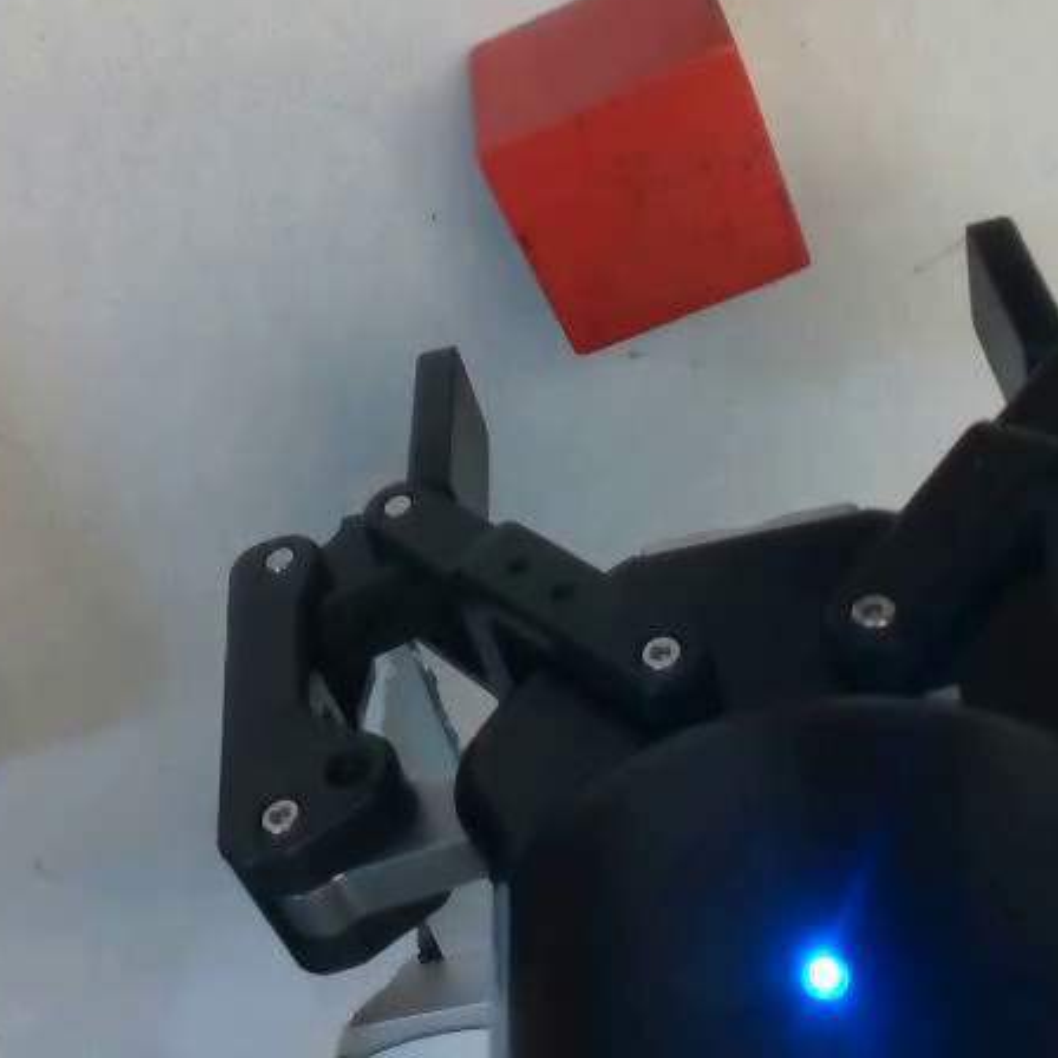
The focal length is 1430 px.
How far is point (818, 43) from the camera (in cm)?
29.8
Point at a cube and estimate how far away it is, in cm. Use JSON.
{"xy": [627, 161], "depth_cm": 25.7}
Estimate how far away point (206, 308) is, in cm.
32.8
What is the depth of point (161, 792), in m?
0.433
